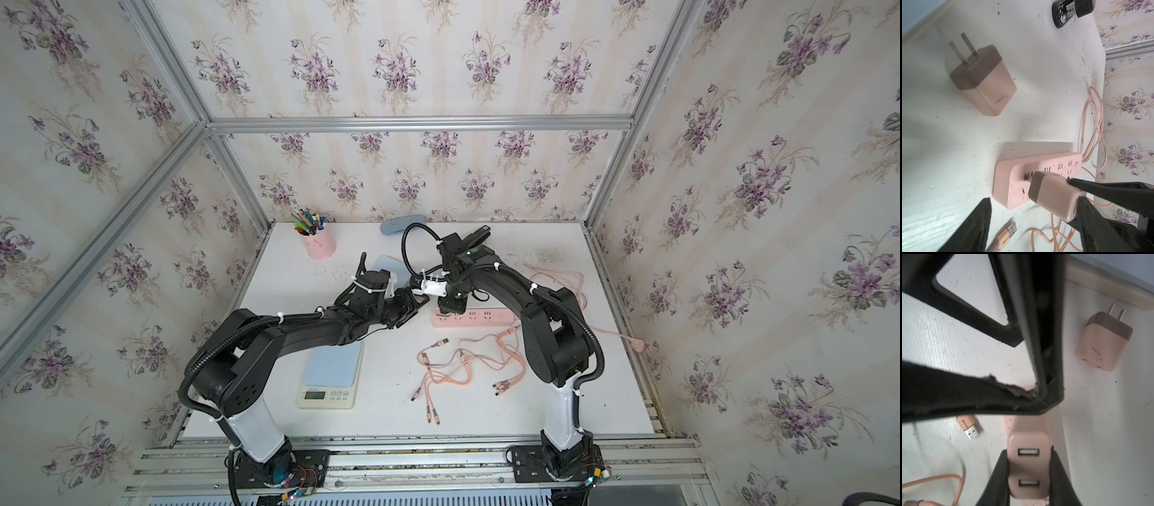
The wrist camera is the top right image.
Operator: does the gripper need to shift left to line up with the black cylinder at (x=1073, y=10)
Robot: no
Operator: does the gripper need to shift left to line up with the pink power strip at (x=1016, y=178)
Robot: yes
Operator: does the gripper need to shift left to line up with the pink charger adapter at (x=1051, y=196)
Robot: no
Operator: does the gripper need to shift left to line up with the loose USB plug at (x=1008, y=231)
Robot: yes
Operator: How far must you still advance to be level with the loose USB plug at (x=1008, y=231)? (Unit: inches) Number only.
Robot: 1.5
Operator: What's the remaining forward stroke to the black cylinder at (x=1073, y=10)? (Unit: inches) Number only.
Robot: 8.7
